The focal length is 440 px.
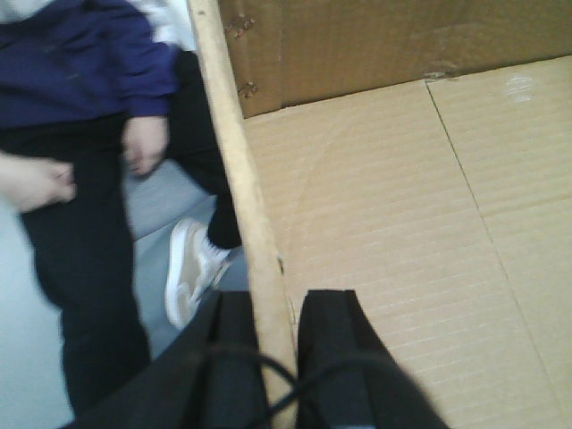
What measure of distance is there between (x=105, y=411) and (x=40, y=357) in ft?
3.745

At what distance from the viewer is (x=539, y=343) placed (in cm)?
30.7

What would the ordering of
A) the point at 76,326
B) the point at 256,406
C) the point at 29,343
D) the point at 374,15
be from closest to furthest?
the point at 256,406, the point at 374,15, the point at 76,326, the point at 29,343

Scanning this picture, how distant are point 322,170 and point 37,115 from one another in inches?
26.36

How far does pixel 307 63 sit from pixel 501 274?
0.191 meters

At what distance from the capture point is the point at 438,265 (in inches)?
11.66

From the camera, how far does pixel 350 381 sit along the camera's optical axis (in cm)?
7.9

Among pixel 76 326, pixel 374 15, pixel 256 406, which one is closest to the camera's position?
pixel 256 406

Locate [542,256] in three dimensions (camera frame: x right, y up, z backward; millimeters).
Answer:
(174, -41, -295)

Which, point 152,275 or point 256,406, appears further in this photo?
point 152,275

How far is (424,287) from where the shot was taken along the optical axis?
29.1 cm

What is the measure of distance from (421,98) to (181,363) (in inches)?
12.72

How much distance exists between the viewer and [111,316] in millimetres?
769

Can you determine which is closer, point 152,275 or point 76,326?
point 76,326

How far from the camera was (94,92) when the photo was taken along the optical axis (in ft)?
2.627

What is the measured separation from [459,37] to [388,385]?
0.308m

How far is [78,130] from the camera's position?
0.815 meters

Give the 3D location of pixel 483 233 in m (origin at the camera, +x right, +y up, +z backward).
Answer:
(0.136, -0.026, -0.296)

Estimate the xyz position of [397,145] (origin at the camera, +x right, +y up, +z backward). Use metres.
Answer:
(0.086, 0.036, -0.321)

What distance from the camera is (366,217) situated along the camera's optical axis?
299 mm

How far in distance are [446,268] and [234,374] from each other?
24.5cm

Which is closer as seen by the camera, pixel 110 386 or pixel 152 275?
pixel 110 386

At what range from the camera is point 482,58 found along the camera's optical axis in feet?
1.134
